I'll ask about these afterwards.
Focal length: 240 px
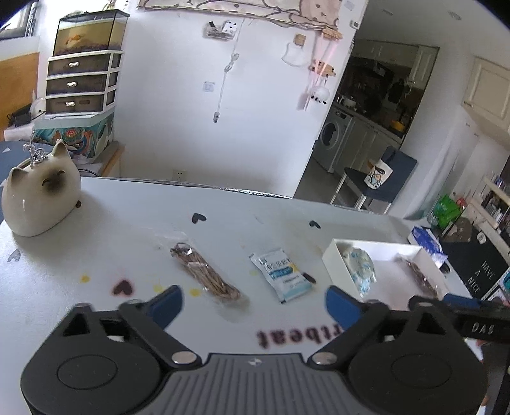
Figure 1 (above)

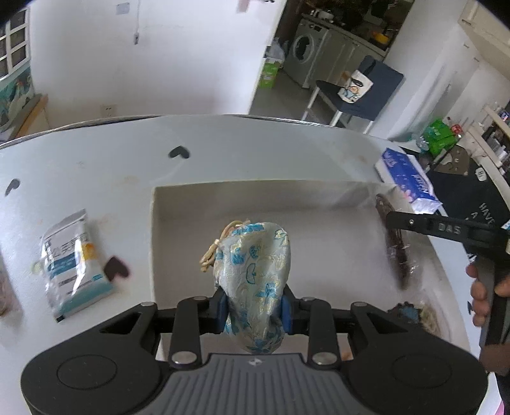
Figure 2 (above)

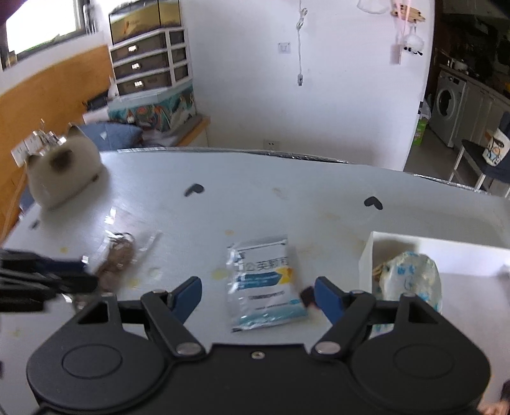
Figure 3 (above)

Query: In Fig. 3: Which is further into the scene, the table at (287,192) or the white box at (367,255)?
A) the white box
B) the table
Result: B)
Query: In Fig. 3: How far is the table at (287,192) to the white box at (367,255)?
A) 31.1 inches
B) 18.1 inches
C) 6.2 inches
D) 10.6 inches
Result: C)
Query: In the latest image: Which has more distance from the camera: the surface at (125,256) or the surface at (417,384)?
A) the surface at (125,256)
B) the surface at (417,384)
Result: A)
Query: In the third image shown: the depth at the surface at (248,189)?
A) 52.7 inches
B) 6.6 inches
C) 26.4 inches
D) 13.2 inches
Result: D)
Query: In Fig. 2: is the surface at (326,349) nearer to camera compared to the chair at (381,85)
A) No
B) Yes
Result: B)
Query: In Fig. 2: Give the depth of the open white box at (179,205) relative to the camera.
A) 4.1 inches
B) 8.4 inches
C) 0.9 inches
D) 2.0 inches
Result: B)
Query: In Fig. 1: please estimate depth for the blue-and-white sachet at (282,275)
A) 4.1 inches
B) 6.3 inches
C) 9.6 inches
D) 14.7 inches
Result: D)
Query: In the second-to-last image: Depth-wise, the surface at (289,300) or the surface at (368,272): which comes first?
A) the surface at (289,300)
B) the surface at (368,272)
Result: A)
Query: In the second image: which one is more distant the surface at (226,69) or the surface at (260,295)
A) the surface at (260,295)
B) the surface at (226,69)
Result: B)
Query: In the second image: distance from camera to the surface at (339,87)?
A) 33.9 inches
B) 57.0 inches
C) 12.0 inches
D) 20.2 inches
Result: B)
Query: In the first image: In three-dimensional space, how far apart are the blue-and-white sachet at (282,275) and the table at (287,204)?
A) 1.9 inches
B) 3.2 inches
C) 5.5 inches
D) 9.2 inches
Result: D)
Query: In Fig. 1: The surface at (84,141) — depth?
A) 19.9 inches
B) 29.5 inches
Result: B)
